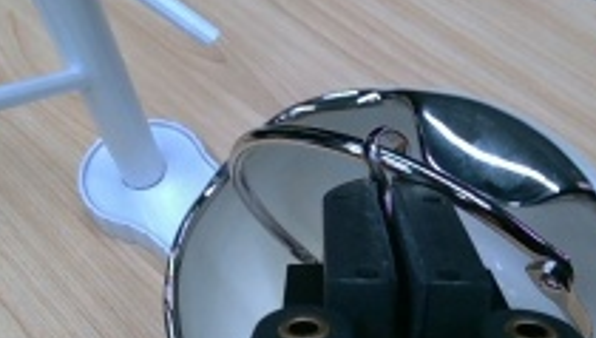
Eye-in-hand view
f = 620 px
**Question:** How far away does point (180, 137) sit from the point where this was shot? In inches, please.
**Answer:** Looks like 11.7 inches.

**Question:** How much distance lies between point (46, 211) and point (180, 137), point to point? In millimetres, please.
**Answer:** Around 71 millimetres, point to point.

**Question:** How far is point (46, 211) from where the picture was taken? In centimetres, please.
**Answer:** That's 29.3 centimetres.

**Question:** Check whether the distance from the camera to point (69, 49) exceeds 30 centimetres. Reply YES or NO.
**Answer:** NO

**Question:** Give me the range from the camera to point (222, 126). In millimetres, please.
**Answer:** It's 315 millimetres away.

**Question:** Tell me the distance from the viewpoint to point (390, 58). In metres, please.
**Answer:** Close to 0.333 metres.

